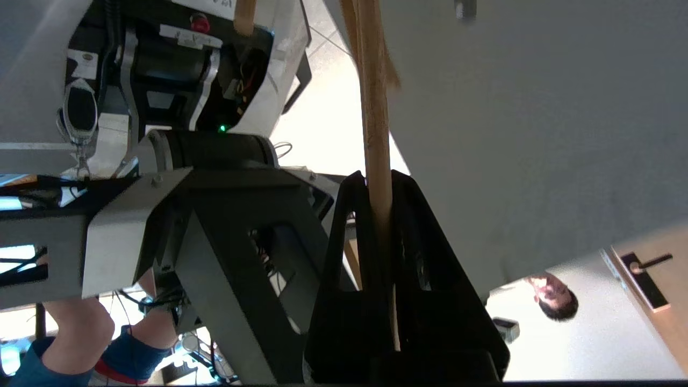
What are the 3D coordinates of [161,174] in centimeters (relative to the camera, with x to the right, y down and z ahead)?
(-20.3, -2.8, 38.7)

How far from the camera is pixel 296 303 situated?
45.3cm

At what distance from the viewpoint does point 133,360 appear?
1.198 meters

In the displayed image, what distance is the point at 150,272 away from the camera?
46.5 centimetres

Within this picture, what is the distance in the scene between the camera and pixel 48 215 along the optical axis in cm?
29.7

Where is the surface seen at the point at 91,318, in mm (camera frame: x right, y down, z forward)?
(-715, 337, 979)

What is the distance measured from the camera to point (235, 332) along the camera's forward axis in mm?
345

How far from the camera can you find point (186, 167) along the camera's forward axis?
1.426ft

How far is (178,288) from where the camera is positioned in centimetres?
47.4

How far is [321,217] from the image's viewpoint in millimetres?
519

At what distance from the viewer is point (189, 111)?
2.267 ft

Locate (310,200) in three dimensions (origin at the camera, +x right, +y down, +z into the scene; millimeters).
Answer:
(-47, 1, 481)
